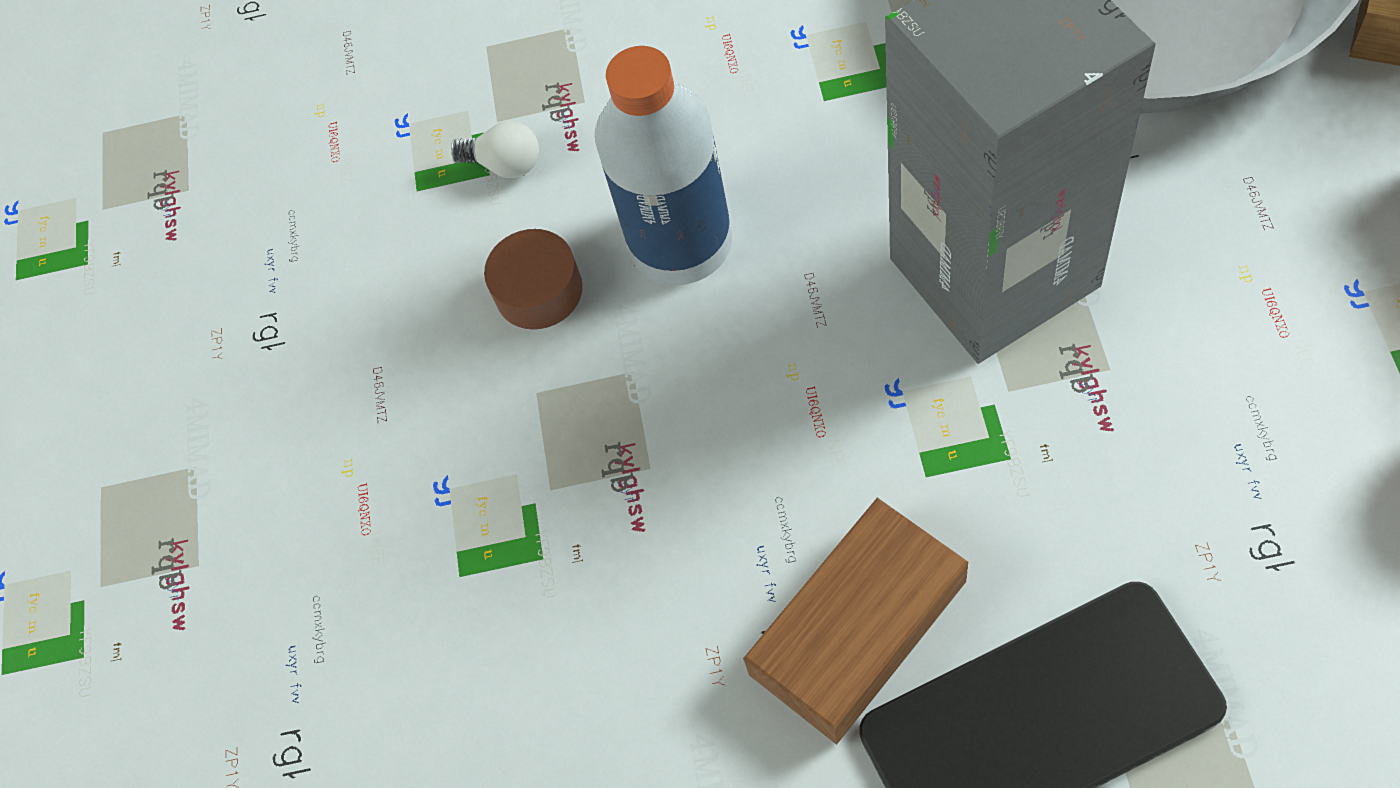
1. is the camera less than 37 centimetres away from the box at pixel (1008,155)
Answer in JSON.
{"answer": false}
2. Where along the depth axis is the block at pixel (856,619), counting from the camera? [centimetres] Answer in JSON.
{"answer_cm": 68.4}
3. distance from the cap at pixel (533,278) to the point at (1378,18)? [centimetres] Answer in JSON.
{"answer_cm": 45.9}
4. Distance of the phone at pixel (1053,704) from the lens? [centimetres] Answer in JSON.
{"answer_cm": 67.9}
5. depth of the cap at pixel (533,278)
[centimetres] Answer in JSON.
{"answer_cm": 79.3}
